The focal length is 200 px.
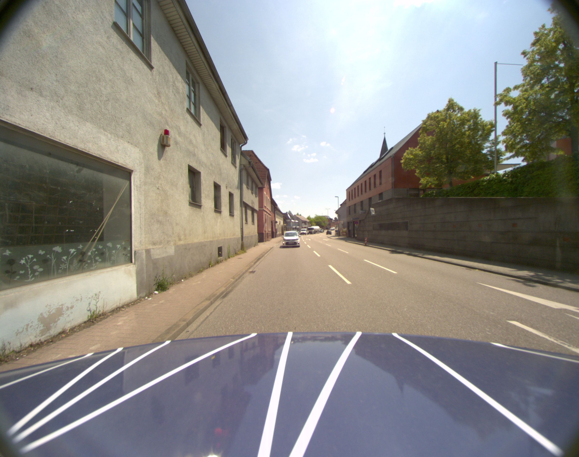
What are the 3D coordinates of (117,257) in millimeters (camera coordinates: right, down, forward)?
(-3267, 506, 3828)

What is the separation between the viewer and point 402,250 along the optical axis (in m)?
15.2

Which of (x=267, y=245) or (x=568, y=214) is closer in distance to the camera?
(x=568, y=214)

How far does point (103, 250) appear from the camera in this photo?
3.91m

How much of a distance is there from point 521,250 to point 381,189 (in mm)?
18186

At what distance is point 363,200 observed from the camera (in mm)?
31202

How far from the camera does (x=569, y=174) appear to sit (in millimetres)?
8087

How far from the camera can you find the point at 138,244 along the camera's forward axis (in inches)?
166

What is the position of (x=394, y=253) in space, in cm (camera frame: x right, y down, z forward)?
(710, 157, 1390)

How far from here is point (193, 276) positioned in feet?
21.2

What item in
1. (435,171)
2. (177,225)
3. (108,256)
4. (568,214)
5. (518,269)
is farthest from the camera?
(435,171)

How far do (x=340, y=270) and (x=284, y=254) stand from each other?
6199 millimetres

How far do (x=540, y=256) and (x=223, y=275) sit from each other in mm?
11255

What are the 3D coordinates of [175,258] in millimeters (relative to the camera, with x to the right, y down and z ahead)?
(-3116, 756, 5525)

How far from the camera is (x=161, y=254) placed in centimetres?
492

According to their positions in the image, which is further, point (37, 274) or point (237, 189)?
point (237, 189)

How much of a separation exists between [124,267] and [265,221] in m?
22.7

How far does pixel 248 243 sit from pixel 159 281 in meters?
10.3

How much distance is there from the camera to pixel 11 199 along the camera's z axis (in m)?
2.67

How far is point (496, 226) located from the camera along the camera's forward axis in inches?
347

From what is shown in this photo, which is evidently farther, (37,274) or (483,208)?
(483,208)

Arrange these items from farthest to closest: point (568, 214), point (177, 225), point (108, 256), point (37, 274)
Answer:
point (568, 214) > point (177, 225) > point (108, 256) > point (37, 274)

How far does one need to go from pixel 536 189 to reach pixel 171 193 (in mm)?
14873
